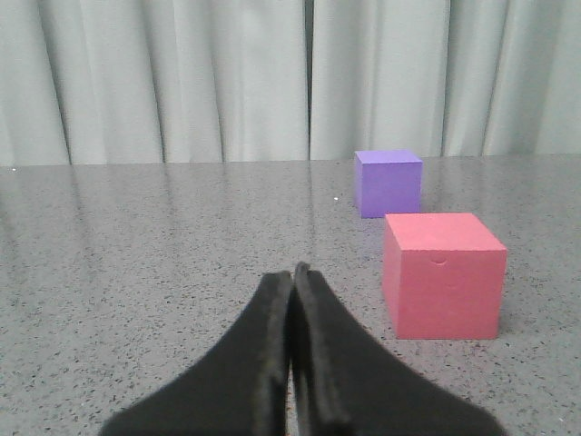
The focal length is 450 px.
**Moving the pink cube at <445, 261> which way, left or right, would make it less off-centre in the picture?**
left

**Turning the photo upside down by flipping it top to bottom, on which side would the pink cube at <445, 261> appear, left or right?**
right

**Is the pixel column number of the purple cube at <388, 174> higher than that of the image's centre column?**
yes

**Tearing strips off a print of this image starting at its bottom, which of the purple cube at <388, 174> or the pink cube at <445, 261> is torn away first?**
the pink cube

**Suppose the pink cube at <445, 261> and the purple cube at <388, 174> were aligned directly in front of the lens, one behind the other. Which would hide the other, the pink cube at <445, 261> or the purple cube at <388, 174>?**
the pink cube

